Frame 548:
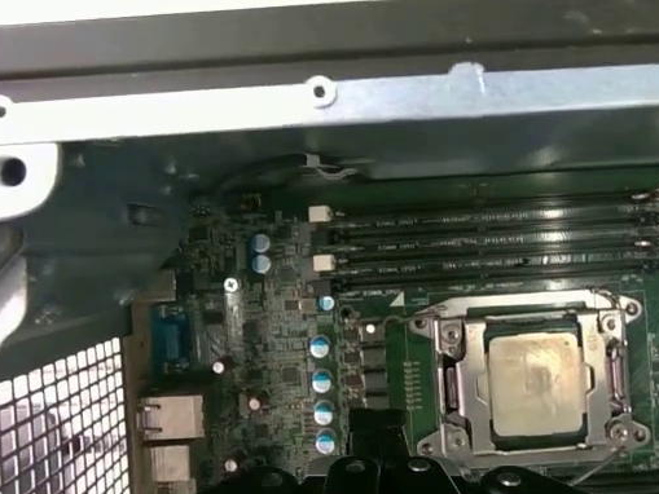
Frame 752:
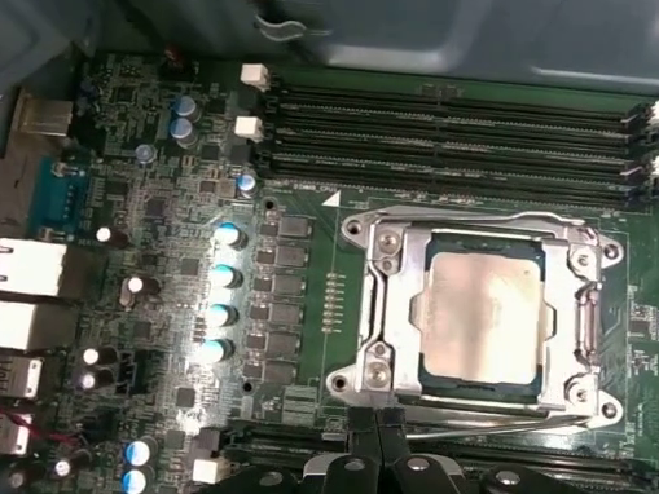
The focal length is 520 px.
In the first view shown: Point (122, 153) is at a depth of 0.127 metres.
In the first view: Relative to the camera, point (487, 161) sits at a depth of 0.196 metres.
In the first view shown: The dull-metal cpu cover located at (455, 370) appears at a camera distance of 0.221 metres.
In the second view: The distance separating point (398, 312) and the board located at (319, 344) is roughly 0.030 metres.
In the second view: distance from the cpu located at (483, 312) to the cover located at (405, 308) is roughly 0.027 metres
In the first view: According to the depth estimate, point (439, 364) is 0.222 metres from the camera.
